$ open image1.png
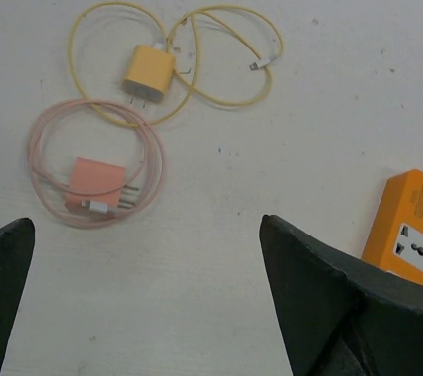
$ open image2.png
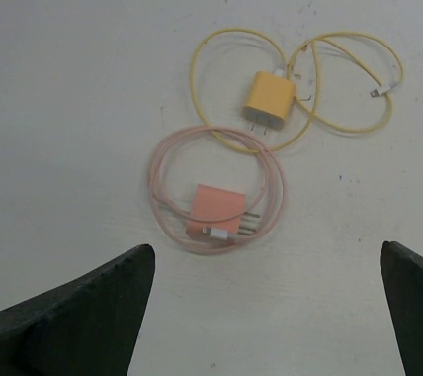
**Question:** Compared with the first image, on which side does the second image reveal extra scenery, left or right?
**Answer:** left

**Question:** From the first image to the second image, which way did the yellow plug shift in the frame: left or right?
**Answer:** right

